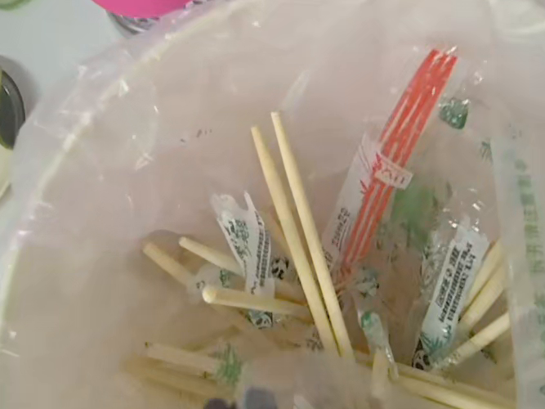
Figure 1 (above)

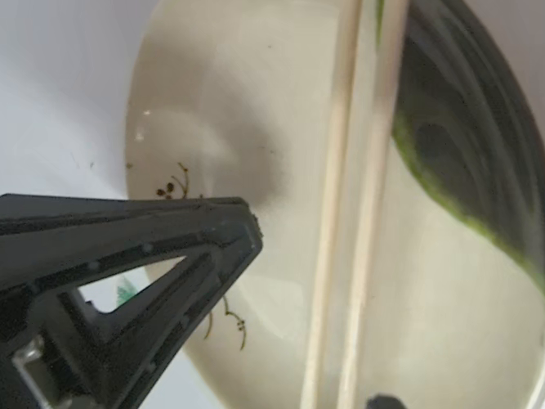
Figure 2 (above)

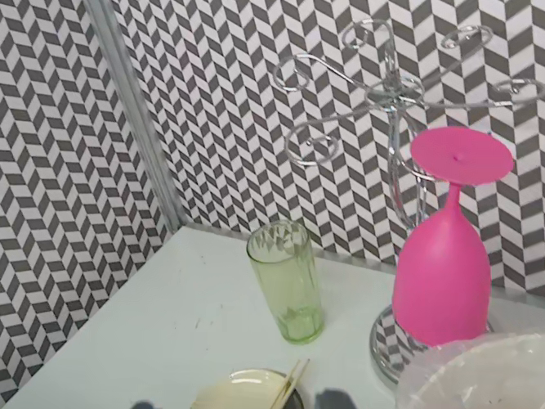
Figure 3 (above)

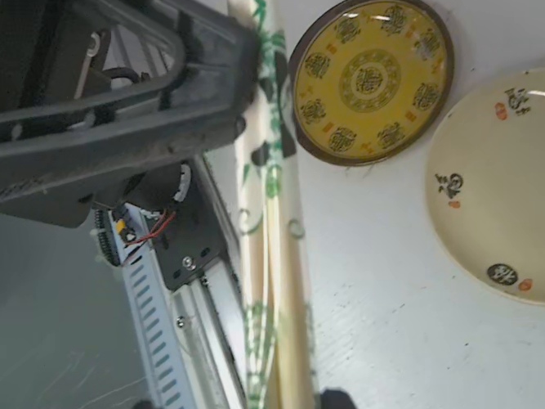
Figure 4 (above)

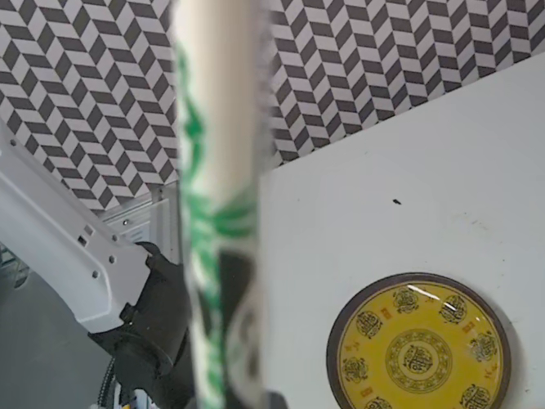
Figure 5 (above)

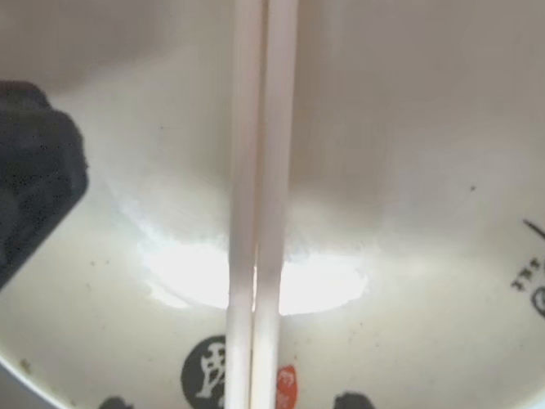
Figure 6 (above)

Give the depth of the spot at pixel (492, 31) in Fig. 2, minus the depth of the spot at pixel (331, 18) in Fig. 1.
-3.8 cm.
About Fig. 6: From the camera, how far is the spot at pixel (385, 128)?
Around 11.2 cm.
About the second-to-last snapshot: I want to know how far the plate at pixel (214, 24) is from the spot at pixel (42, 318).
Around 70.9 cm.
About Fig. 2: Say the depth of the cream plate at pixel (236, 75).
Around 17.6 cm.
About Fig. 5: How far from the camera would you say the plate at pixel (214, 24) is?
Around 4.1 cm.
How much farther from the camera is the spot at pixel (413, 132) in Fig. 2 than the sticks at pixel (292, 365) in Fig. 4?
4.6 cm.
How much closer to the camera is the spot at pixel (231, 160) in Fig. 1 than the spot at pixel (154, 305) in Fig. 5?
26.5 cm.
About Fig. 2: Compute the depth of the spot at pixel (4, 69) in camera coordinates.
Around 30.5 cm.
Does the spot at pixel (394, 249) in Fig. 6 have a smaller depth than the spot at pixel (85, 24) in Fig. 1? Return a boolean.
True
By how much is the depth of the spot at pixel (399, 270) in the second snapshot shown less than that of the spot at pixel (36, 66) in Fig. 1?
31.0 cm.
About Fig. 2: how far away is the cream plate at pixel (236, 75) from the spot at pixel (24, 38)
Around 17.0 cm.
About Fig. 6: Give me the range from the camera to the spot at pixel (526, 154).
Around 11.4 cm.
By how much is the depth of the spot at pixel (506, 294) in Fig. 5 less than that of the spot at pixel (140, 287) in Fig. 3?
41.5 cm.
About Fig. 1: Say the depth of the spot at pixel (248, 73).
Around 17.7 cm.
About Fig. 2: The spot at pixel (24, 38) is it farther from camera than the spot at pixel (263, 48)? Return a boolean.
True
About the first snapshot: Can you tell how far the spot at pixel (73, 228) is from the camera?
Around 17.1 cm.
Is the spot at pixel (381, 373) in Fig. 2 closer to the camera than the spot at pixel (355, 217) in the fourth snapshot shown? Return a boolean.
True
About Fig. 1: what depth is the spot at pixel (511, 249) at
Around 16.3 cm.
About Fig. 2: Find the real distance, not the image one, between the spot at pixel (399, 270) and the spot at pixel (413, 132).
Around 3.6 cm.
